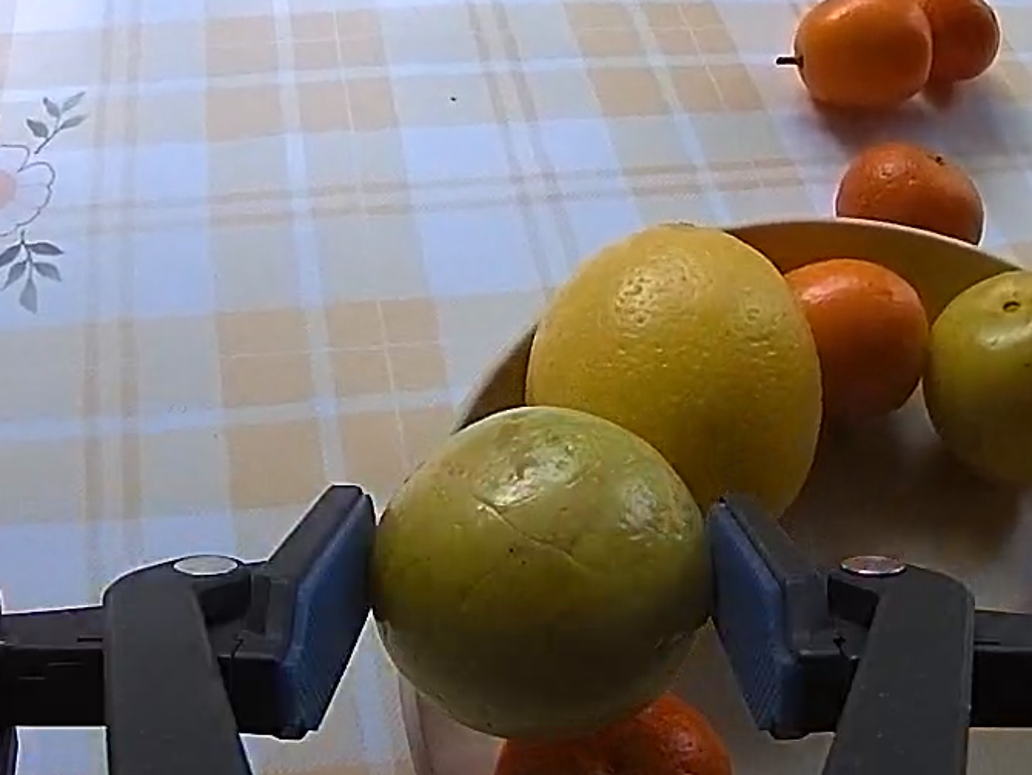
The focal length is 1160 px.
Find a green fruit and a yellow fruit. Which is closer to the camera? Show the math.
Green fruit: pixel (542, 560), depth ≈ 12.9 cm
Yellow fruit: pixel (680, 338), depth ≈ 19.5 cm
Depths: 12.9 < 19.5
Answer: green fruit
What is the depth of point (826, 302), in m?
0.231
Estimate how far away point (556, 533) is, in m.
0.132
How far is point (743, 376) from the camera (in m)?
0.194
